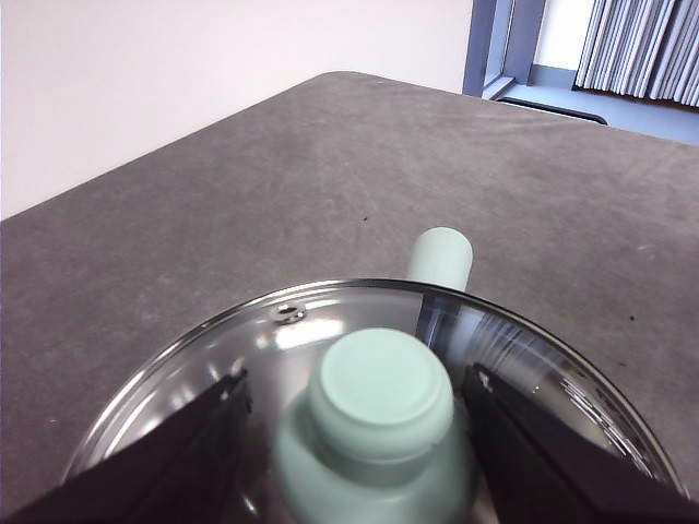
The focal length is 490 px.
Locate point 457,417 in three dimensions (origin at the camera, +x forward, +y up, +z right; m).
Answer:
(0.117, -0.037, 0.023)

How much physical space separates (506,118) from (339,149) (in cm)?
25.0

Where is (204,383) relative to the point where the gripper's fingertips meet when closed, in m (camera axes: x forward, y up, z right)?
(0.016, -0.009, -0.045)

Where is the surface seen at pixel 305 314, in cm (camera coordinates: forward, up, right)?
(16.7, -1.8, -1.8)

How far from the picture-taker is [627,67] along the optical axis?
2879mm

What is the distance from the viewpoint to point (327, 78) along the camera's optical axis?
80.1 cm

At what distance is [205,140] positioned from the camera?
615 millimetres

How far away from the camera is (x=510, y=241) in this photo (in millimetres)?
463

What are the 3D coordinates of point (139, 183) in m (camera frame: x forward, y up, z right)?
(0.531, 0.084, -0.232)

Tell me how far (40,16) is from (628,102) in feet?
10.688

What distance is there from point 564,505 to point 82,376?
1.115 ft

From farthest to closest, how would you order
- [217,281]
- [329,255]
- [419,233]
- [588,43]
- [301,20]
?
[588,43]
[301,20]
[419,233]
[329,255]
[217,281]

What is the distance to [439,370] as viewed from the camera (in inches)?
4.28

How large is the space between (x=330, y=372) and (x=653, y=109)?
339.8 centimetres

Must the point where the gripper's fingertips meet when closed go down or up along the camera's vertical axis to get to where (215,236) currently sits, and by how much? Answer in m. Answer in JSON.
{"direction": "up", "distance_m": 0.051}

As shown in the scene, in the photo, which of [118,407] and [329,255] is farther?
[329,255]

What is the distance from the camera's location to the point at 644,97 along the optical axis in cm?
292.0

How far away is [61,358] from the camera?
0.345 metres

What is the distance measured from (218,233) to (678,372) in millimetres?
387

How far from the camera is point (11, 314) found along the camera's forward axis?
0.378 meters

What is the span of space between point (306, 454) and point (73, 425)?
26.3 cm

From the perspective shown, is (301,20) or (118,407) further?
(301,20)

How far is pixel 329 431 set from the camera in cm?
10.1

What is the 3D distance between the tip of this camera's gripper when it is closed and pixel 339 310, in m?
0.040

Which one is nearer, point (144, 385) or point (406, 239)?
point (144, 385)

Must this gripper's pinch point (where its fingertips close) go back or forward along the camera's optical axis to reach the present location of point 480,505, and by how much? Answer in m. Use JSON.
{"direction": "back", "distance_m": 0.026}

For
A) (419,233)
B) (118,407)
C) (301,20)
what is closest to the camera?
(118,407)
